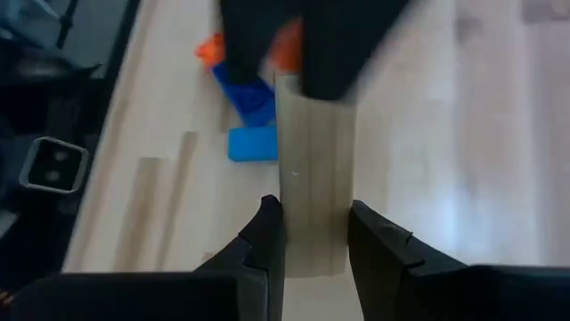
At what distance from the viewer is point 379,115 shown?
8.46 inches

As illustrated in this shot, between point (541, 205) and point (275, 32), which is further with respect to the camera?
point (541, 205)

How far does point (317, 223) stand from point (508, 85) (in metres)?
0.186

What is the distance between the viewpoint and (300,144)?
0.286 ft

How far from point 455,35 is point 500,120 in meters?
0.074

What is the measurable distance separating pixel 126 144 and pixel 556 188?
339 millimetres

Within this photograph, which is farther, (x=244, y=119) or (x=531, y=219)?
(x=244, y=119)

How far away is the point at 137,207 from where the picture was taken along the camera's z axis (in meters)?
0.256

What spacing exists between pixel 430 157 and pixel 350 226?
130 mm

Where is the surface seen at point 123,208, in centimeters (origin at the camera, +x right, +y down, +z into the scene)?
(-15.2, 4.2, 26.0)

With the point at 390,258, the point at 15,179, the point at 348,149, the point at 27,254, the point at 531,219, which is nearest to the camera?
the point at 390,258

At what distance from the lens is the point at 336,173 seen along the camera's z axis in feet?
0.299

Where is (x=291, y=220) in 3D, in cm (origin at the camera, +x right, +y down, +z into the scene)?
(0.0, 1.9, 9.6)

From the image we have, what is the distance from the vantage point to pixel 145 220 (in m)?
0.250

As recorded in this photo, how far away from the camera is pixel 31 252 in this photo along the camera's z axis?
0.870 feet

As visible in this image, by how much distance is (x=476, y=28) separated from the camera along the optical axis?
0.695 ft

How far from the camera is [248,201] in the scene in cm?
22.7
